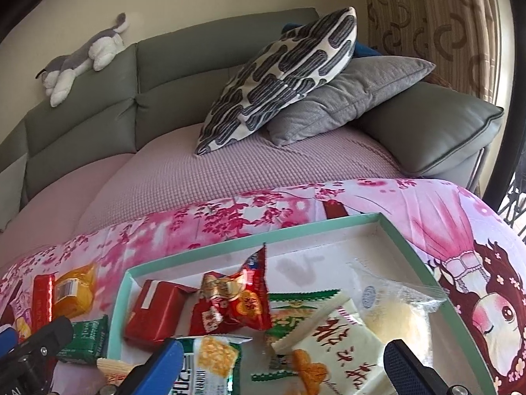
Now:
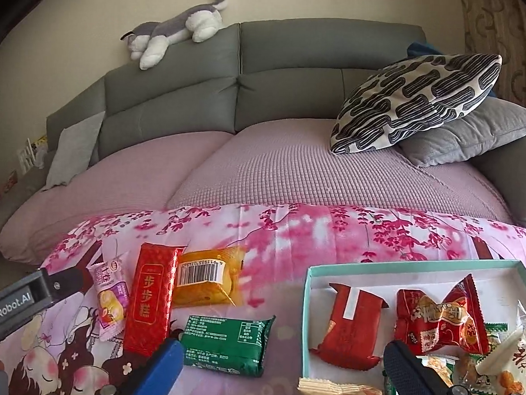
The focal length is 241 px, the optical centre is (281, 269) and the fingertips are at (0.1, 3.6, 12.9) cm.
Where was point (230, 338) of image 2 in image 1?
[77, 336]
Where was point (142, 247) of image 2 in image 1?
[35, 279]
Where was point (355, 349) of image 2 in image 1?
[146, 333]
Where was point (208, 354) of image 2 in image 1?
[66, 349]
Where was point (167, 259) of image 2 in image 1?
[46, 284]
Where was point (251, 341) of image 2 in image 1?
[87, 336]
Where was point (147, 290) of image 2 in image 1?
[38, 311]
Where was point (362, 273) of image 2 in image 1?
[174, 266]
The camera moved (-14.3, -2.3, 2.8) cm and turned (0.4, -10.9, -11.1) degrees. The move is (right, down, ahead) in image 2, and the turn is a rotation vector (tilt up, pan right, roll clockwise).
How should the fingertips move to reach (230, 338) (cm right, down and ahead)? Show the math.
In image 1: (77, 336)
Lens distortion: too large to triangulate
Depth by eye ≈ 18.3 cm
Right of the camera ≈ -4.0 cm
Down from the camera ≈ 5.5 cm
From the fingertips = (right, down, depth) - fingertips = (-4.0, 5.5, 18.3) - (0.1, 3.6, 12.9) = (-4.1, 1.9, 5.4) cm
Between the fingers? no
